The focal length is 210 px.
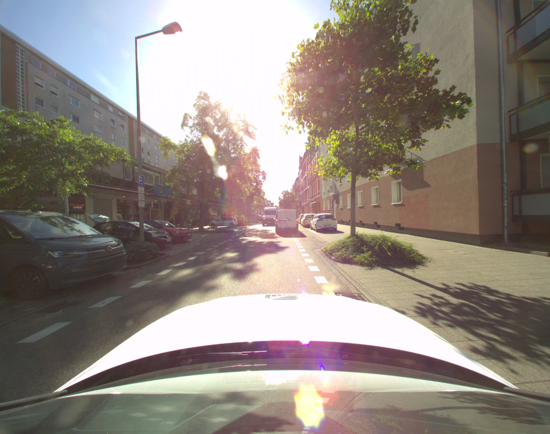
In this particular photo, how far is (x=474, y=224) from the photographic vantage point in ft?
25.0

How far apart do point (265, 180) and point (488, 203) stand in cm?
5309

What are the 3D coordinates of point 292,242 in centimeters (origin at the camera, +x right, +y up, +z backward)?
(76, -144, -1120)

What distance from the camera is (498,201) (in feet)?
24.5

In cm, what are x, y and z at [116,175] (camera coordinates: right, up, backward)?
(-1407, 342, -1788)

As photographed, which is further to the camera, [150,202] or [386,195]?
[150,202]

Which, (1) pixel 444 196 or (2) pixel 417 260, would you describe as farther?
(1) pixel 444 196

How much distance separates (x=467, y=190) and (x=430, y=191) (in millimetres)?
1996

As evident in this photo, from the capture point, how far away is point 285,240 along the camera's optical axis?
478 inches

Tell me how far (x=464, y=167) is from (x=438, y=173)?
129 centimetres

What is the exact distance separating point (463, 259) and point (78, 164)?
42.1 feet

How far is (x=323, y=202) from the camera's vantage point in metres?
33.1

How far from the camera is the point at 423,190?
1025 centimetres

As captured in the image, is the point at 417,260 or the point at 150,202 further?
the point at 150,202

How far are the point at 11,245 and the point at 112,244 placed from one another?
166 cm

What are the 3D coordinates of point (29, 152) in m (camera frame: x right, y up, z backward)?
(-7.13, 1.78, -5.88)

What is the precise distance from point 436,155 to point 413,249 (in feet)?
16.8

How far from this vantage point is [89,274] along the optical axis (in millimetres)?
4616

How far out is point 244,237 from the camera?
1439 cm

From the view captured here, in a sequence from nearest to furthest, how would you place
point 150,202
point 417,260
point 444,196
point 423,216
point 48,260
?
point 48,260, point 417,260, point 444,196, point 423,216, point 150,202

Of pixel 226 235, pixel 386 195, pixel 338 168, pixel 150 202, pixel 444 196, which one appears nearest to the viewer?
pixel 338 168

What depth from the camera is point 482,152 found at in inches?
293

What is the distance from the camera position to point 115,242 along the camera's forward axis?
5.45m
